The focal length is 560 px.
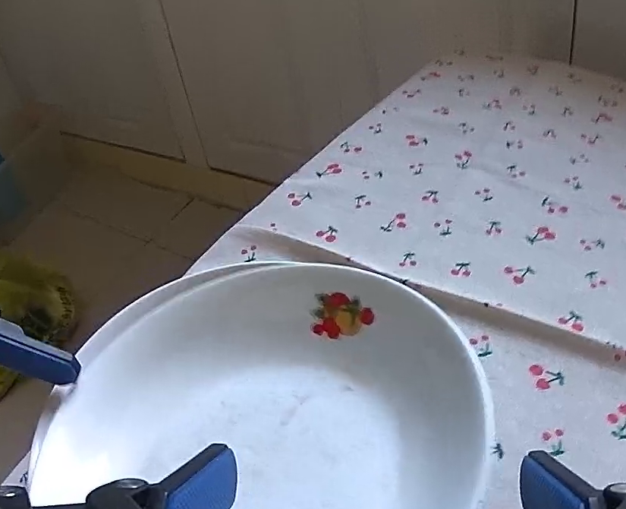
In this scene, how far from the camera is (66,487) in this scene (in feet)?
0.627

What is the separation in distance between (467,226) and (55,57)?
136.6cm

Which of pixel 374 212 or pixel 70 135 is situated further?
pixel 70 135

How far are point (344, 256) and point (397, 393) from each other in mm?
138

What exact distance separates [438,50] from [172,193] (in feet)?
2.824

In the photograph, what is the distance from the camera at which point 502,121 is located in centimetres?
39.7

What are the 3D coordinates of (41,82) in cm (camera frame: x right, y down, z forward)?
(-78.7, -51.0, 144.7)

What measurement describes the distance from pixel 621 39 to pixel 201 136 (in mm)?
878

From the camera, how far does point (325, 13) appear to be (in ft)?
2.672

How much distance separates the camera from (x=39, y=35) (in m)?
1.298

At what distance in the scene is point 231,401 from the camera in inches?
8.77

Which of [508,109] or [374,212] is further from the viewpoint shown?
[508,109]

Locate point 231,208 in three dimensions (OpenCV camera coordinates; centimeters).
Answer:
(-19.2, -10.9, 131.6)

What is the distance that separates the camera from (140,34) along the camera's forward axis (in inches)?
42.75

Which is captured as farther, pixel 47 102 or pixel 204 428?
pixel 47 102

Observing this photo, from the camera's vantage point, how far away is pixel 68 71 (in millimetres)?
1328

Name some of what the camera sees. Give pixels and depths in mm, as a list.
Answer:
- top plate [278, 414]: 213 mm
- cherry-print tablecloth [552, 186]: 339 mm

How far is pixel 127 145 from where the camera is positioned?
1413mm
